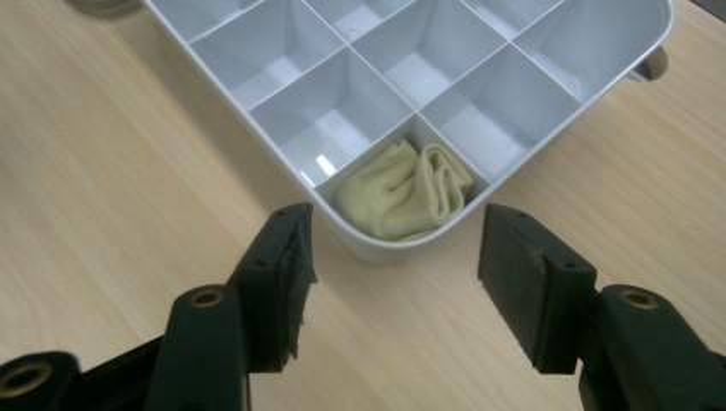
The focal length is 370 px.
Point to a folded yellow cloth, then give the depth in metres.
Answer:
(403, 192), 0.219 metres

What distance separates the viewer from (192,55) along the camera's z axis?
0.646 ft

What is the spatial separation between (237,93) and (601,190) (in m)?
0.275

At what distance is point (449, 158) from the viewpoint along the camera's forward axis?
0.686ft

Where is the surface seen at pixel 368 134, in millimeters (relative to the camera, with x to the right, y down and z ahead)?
(5, -53, 271)

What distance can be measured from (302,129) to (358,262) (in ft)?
0.340

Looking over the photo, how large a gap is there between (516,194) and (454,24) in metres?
0.127

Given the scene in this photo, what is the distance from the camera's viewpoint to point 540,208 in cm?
25.8

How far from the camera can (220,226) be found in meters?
0.251

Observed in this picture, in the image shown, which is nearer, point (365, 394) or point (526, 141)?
point (365, 394)

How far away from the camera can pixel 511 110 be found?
270 millimetres

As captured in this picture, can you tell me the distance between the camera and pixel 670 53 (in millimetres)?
298

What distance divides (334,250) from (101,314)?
15.3cm

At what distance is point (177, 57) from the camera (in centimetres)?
29.2

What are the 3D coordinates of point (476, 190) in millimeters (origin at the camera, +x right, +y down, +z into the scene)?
(64, -9, 207)

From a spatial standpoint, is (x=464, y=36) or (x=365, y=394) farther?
(x=464, y=36)

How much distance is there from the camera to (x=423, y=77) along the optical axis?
0.287 meters

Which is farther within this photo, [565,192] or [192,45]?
[565,192]
